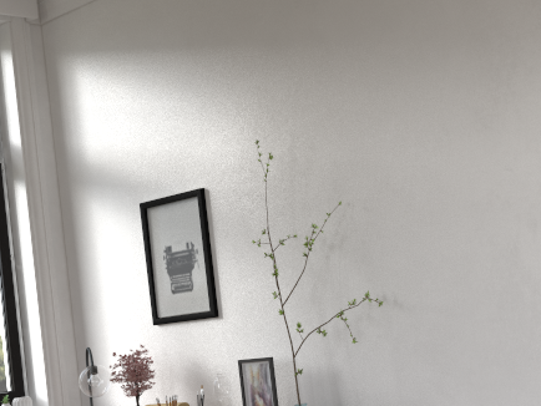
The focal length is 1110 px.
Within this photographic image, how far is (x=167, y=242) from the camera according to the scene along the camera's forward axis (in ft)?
23.9

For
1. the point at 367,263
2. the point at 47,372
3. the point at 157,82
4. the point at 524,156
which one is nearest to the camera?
the point at 524,156

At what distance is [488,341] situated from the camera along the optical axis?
5.45 metres

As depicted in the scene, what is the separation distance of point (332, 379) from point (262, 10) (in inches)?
86.9

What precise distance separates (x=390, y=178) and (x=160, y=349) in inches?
90.2

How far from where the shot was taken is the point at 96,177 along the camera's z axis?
25.8 ft

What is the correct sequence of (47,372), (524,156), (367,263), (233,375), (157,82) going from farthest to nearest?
(47,372), (157,82), (233,375), (367,263), (524,156)

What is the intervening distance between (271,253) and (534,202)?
5.01 ft

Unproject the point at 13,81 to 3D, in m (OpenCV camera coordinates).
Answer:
(-1.80, -0.85, 8.14)

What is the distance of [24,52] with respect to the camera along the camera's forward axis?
26.8 ft

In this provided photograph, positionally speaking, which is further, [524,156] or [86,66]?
[86,66]

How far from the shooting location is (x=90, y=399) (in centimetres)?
736

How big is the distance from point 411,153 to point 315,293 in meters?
1.06

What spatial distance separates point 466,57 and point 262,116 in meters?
1.53

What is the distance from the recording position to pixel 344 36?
20.2 feet

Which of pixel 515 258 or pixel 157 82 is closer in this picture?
pixel 515 258

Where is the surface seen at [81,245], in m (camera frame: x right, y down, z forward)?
(-1.32, 0.31, 8.02)

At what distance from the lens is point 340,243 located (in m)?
6.19

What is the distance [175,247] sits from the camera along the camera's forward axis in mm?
7242

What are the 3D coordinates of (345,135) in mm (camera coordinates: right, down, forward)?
(420, -377, 6150)

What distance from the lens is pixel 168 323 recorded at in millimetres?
7273

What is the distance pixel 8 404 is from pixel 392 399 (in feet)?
10.1

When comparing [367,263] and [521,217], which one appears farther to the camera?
[367,263]
